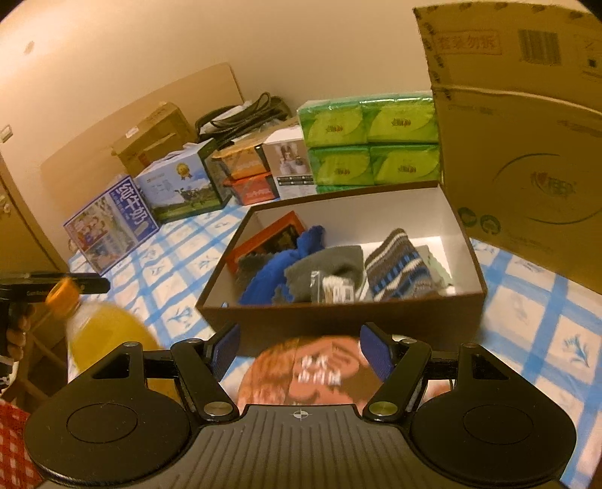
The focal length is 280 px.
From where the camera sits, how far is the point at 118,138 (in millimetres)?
1238

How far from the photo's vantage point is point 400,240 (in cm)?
37.1

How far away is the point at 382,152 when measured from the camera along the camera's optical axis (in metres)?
0.466

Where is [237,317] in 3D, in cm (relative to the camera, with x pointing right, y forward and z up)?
(-7.3, 32.2, -6.8)

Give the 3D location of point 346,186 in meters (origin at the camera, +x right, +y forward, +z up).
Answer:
(0.092, 0.548, 0.147)

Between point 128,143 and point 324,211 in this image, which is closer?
point 324,211

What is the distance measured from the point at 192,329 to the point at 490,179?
22.03 inches

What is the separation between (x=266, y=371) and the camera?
0.278 meters

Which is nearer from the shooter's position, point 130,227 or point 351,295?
point 351,295

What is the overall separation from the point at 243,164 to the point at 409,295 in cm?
57.3

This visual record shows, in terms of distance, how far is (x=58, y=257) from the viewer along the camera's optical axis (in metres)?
1.236

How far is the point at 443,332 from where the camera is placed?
27.6cm

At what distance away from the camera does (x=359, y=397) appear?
230mm

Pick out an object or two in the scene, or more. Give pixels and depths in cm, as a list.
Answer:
- orange-brown packet (312, 370): 26.5 cm
- brown box (338, 320): 28.7 cm

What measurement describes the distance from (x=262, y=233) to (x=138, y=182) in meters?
0.636

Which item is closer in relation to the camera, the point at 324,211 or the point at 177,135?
the point at 324,211

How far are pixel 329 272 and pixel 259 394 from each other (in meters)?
0.209

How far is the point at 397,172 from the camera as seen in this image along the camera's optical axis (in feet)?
1.556
